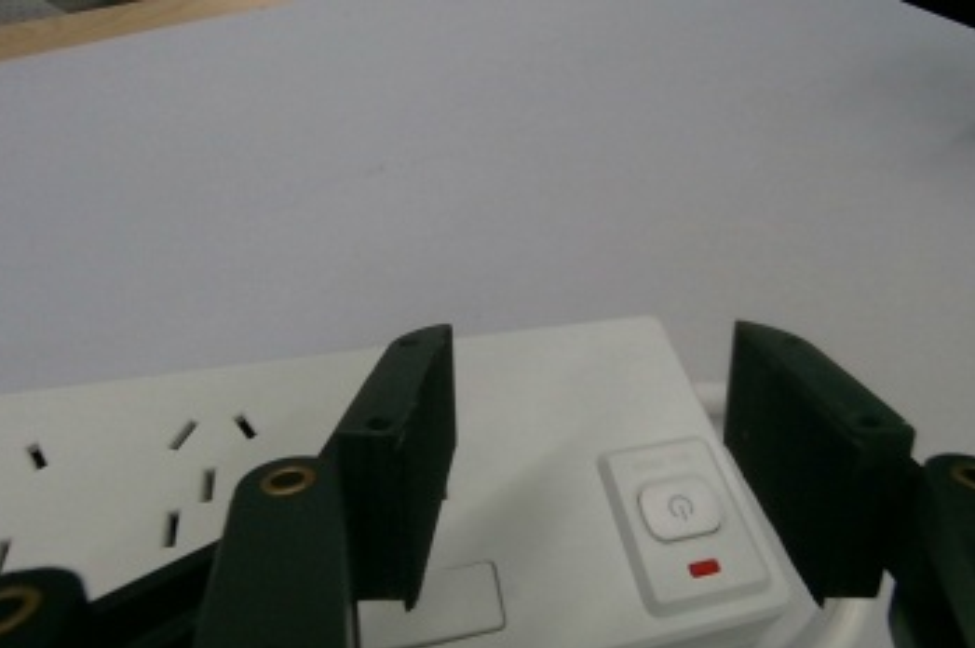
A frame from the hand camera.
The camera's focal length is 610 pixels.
- Am I right that the power button seen at <677, 501> is wider than 0.03 meters?
A) No B) Yes
- A
- Tell me the distance from the camera to the power button seen at <677, 501>.
A) 0.138 meters B) 0.227 meters C) 0.084 meters
- A
